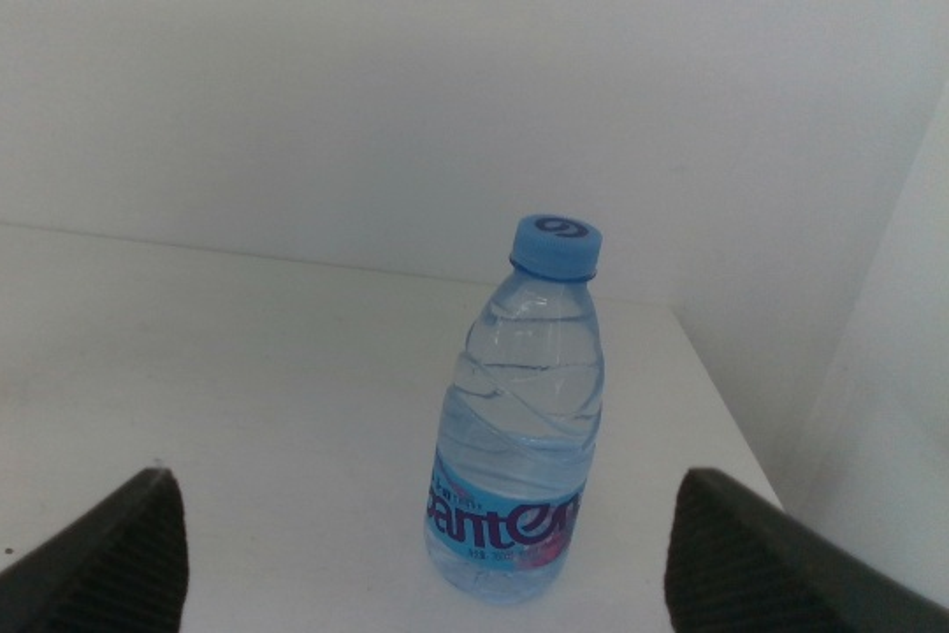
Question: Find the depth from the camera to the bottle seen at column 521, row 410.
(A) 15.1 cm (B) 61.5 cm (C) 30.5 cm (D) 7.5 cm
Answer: (C)

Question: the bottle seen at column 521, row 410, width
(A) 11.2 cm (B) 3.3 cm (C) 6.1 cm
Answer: (C)

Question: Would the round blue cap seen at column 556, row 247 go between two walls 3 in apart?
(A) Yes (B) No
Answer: (A)

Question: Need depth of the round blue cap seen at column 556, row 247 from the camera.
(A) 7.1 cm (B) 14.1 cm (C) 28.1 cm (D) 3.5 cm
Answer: (C)

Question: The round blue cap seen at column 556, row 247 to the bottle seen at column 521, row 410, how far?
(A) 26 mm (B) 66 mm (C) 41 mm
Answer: (B)

